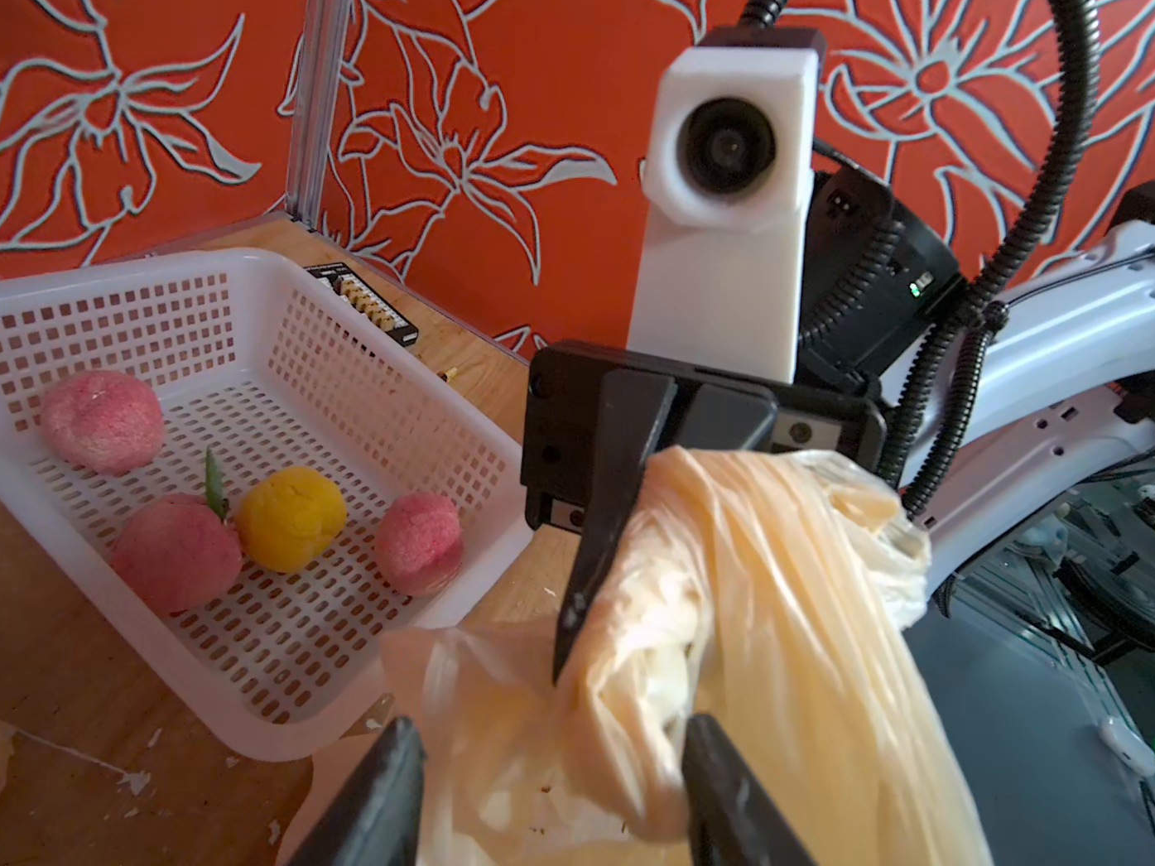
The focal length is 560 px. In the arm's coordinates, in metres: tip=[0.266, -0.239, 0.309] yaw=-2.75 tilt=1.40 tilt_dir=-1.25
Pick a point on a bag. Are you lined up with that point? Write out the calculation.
Bag: pixel (759, 598)
Going straight down, the gripper lands at: (551, 741)
Error right in the picture: about 0.029 m
Error up in the picture: about 0.016 m
Picture right, in the arm's axes = (cos(yaw), sin(yaw)) = (cos(-2.75), sin(-2.75)) = (-0.924, -0.382)
Picture up, in the arm's axes = (-sin(yaw), cos(yaw)) = (0.382, -0.924)
Move = error right * picture right + error up * picture up = 0.029 * (-0.924, -0.382) + 0.016 * (0.382, -0.924) = (-0.021, -0.026) m
New position = tip + move = (0.266, -0.239) + (-0.021, -0.026) = (0.245, -0.265) m
Distance to move = sqrt((-0.021)^2 + (-0.026)^2) = 0.033 m
Lined up (within 0.02 m)? 0.033 >= 0.02, so no
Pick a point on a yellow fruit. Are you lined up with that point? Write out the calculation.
Yellow fruit: pixel (290, 516)
Going straight down, the gripper lands at: (551, 741)
Error right in the picture: about -0.101 m
Error up in the picture: about 0.217 m
Picture right, in the arm's axes = (cos(yaw), sin(yaw)) = (cos(-2.75), sin(-2.75)) = (-0.924, -0.382)
Picture up, in the arm's axes = (-sin(yaw), cos(yaw)) = (0.382, -0.924)
Move = error right * picture right + error up * picture up = -0.101 * (-0.924, -0.382) + 0.217 * (0.382, -0.924) = (0.176, -0.162) m
New position = tip + move = (0.266, -0.239) + (0.176, -0.162) = (0.442, -0.401) m
Distance to move = sqrt(0.176^2 + (-0.162)^2) = 0.239 m
Lined up (within 0.02 m)? 0.239 >= 0.02, so no
